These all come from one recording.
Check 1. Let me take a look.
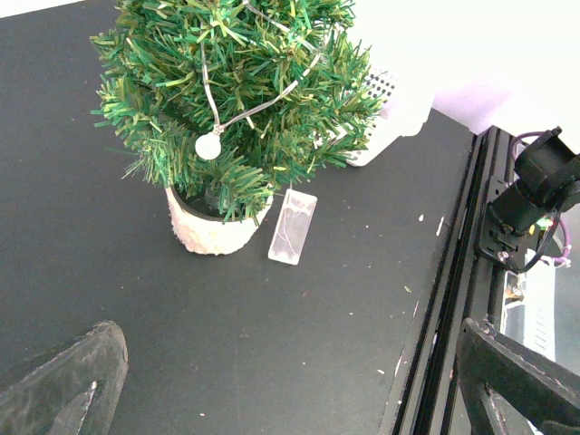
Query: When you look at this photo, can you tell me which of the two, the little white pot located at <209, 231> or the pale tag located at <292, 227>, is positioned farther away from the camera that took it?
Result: pale tag
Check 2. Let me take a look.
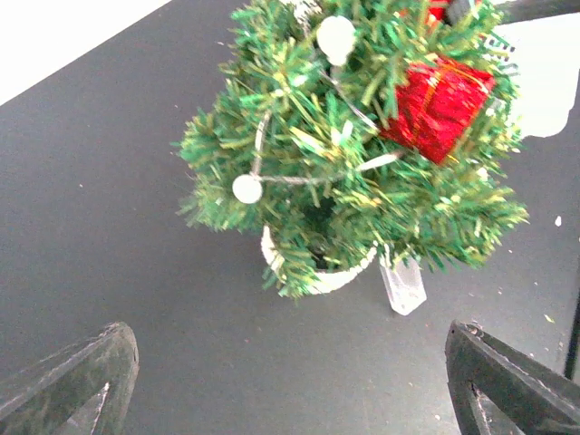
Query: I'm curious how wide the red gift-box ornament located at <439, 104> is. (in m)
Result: 0.033
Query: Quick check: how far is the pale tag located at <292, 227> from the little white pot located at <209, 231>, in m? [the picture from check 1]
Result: 0.092
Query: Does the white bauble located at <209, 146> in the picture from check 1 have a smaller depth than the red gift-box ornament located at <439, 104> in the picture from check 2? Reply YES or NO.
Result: NO
